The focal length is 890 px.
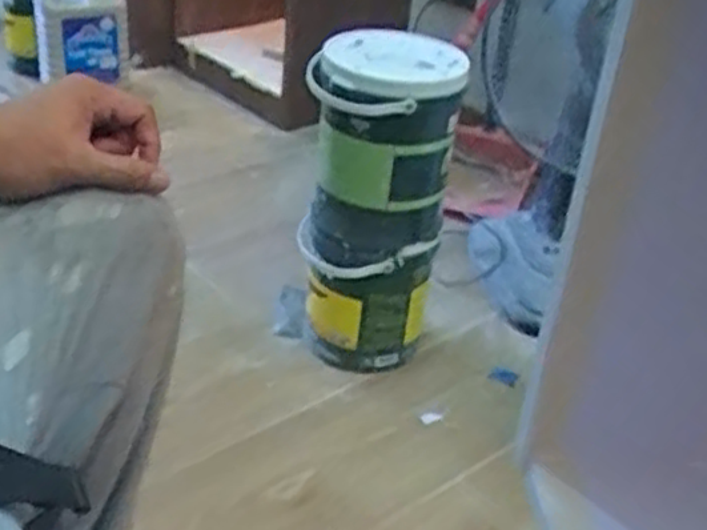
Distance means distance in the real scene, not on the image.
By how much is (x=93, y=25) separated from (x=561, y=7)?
39.42 inches

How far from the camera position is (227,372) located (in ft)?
4.03

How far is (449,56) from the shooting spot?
1.08 meters

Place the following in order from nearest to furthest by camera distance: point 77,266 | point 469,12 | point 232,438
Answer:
point 77,266 < point 232,438 < point 469,12

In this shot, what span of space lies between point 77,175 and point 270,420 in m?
0.66

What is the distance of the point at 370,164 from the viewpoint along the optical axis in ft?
3.49

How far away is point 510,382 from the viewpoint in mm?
1216

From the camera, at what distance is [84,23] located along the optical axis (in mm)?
1862

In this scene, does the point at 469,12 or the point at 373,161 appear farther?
the point at 469,12

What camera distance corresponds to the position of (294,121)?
5.966 feet

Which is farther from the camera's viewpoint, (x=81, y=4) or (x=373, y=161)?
(x=81, y=4)

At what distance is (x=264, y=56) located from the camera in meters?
1.90

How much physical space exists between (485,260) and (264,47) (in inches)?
30.61

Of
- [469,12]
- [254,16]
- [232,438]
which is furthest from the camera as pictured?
[254,16]

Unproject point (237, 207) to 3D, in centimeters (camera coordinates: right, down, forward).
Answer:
(-22.1, -11.0, 169.3)

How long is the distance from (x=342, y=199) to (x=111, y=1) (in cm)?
101.7

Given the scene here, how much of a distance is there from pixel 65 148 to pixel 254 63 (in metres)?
1.39

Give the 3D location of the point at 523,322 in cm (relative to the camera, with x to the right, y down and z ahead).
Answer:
(25.4, 8.6, 132.7)

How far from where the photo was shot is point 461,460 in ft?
3.52

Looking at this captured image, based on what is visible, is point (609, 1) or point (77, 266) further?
point (609, 1)

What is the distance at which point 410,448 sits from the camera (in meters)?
1.11

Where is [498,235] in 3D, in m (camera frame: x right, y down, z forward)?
(0.246, -0.051, 1.509)

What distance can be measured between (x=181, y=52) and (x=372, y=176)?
1.09m
